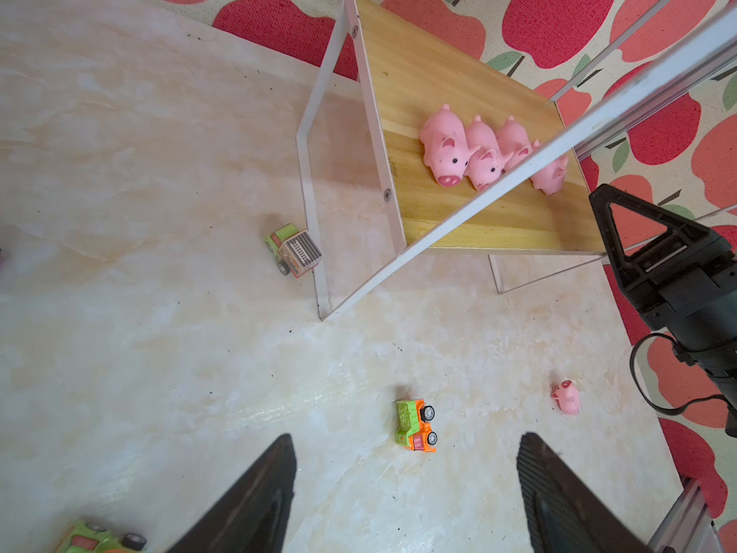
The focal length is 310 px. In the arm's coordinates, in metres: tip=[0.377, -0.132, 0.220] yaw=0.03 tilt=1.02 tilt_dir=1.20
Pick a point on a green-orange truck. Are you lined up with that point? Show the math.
Green-orange truck: pixel (414, 426)
Going straight down, the gripper lands at: (270, 434)
Offset right in the picture ≈ 0.126 m
Offset up in the picture ≈ 0.004 m
Picture right, in the arm's axes = (cos(yaw), sin(yaw)) = (cos(0.03), sin(0.03)) = (1.000, 0.030)
Picture up, in the arm's axes = (-sin(yaw), cos(yaw)) = (-0.030, 1.000)
Move = offset right × picture right + offset up × picture up = 0.126 × (1.000, 0.030) + 0.004 × (-0.030, 1.000) = (0.126, 0.008) m
New position = tip + move = (0.377, -0.132) + (0.126, 0.008) = (0.503, -0.124) m
Length of the move = √(0.126² + 0.008²) = 0.126 m
Lined up (within 0.02 m)? 0.126 ≥ 0.02, so no
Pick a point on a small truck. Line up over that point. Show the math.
Small truck: pixel (294, 249)
Going straight down, the gripper lands at: (270, 434)
Offset right in the picture ≈ -0.012 m (measured in the arm's xy plane; from this camera angle, the point appears right of the landing spot)
Offset up in the picture ≈ 0.140 m
Picture right, in the arm's axes = (cos(yaw), sin(yaw)) = (cos(0.03), sin(0.03)) = (1.000, 0.030)
Picture up, in the arm's axes = (-sin(yaw), cos(yaw)) = (-0.030, 1.000)
Move = offset right × picture right + offset up × picture up = -0.012 × (1.000, 0.030) + 0.140 × (-0.030, 1.000) = (-0.016, 0.140) m
New position = tip + move = (0.377, -0.132) + (-0.016, 0.140) = (0.361, 0.008) m
Length of the move = √((-0.016)² + 0.140²) = 0.141 m
Lined up before moving (within 0.02 m)? 0.141 ≥ 0.02, so no
